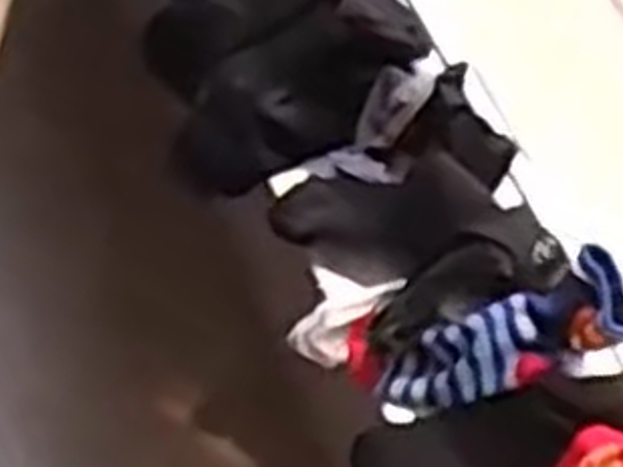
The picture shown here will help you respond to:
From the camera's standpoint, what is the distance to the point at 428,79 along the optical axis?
3.680 ft

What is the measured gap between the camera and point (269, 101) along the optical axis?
3.725ft

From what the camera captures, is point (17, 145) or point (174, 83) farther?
point (17, 145)

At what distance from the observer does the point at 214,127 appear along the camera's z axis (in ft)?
3.836

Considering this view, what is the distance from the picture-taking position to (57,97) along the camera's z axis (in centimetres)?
176.0

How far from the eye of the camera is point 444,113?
1.083 metres

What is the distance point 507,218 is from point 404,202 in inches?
3.48

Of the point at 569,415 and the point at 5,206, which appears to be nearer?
the point at 569,415

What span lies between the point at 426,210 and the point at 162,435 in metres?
0.537

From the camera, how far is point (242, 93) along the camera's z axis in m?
1.151

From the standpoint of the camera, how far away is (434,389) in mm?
1023

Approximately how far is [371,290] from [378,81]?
0.541 feet

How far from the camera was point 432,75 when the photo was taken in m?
1.128

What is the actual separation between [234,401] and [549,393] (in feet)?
1.877

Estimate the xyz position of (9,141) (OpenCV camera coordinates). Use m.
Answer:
(-0.363, -0.110, 1.750)

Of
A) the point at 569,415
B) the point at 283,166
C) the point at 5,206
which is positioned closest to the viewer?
the point at 569,415

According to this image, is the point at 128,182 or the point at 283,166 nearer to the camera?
the point at 283,166

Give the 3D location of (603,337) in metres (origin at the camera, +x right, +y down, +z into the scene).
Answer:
(0.194, 0.069, 0.965)

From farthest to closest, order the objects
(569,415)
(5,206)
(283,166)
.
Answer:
1. (5,206)
2. (283,166)
3. (569,415)

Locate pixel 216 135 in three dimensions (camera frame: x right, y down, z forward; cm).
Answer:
(-7.6, -7.8, 116.6)

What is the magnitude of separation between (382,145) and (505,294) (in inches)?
7.01

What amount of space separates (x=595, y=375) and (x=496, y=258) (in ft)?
0.369

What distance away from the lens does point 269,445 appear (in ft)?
4.836
